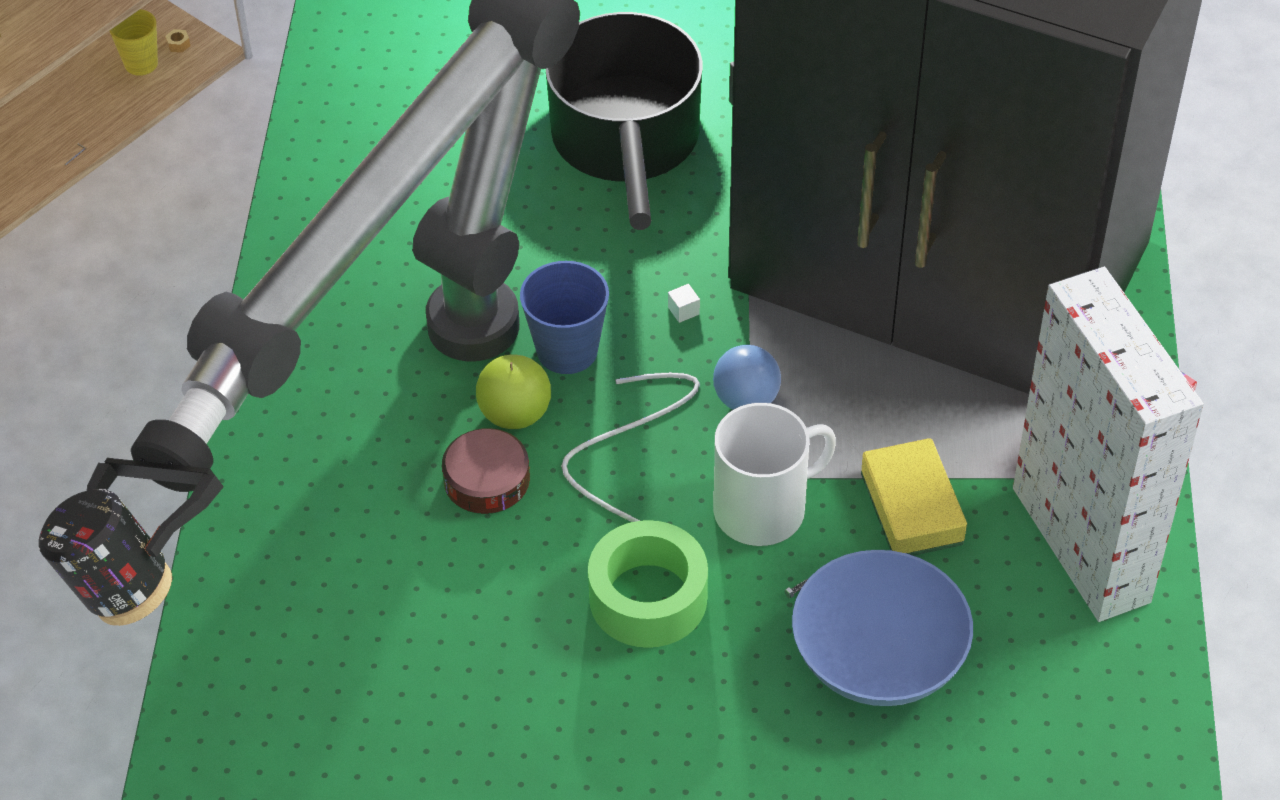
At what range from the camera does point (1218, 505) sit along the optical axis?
10.553ft

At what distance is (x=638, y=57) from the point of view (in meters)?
2.77

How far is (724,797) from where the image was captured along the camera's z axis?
7.270ft

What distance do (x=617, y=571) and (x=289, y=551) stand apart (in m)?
0.32

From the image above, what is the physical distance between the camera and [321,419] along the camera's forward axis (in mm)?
2493

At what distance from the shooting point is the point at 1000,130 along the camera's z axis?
7.381ft

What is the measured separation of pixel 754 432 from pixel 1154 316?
1.557ft

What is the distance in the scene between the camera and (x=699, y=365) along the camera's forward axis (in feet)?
8.31

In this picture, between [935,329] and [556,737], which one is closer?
[556,737]

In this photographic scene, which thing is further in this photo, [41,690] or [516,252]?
[41,690]

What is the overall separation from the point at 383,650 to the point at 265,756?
0.15m

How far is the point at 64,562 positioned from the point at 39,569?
42.05 inches

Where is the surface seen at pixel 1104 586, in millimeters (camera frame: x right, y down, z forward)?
(429, 172, 2286)

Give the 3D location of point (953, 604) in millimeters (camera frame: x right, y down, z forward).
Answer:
(290, 189, 2294)

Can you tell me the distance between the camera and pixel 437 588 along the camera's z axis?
2.36 metres

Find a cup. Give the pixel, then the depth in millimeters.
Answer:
[565,314], 2550 millimeters

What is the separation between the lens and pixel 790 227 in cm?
247.8

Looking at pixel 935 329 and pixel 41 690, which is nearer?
pixel 935 329
